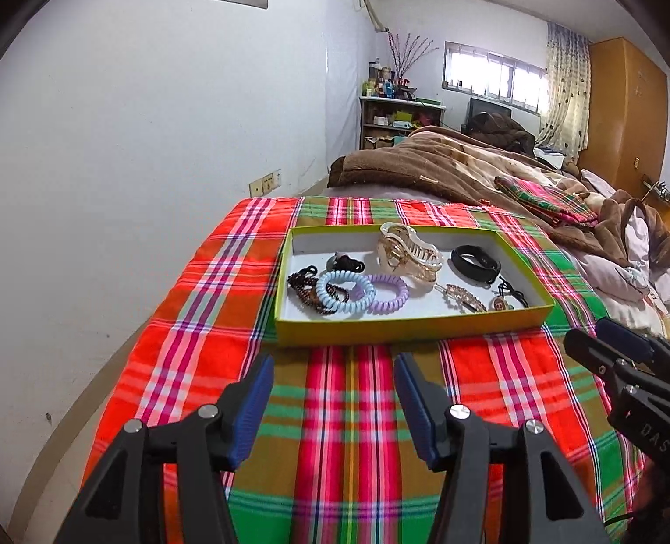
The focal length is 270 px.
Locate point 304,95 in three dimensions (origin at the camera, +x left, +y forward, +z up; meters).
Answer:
(0.166, 1.283, 1.001)

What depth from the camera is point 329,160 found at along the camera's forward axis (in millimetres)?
1797

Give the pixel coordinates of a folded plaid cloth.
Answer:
[547,199]

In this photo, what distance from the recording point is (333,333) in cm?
20.4

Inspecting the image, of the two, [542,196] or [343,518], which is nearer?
[343,518]

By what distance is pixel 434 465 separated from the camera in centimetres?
5.8

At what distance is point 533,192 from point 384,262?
78.6 cm

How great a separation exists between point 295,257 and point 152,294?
747 millimetres

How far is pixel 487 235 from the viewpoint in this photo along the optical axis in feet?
1.073

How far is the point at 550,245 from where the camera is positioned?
1.189 feet

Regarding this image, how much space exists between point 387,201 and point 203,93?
0.808 metres

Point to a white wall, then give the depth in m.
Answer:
(139,142), 0.576 m

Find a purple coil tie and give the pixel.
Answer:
(387,294)

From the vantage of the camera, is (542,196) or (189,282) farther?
(542,196)

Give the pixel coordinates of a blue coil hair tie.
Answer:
(345,293)

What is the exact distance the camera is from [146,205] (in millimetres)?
679

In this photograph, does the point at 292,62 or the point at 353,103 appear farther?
the point at 353,103

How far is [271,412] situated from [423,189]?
1.643 ft

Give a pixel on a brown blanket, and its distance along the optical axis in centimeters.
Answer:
[446, 164], 67.5 centimeters

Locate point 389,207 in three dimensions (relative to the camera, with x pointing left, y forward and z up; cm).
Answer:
(-8.7, 42.1, 10.4)

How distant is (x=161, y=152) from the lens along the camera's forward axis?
0.665 metres

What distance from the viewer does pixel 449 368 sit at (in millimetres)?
195

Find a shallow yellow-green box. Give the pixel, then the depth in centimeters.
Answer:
(406, 328), 20.5 centimeters
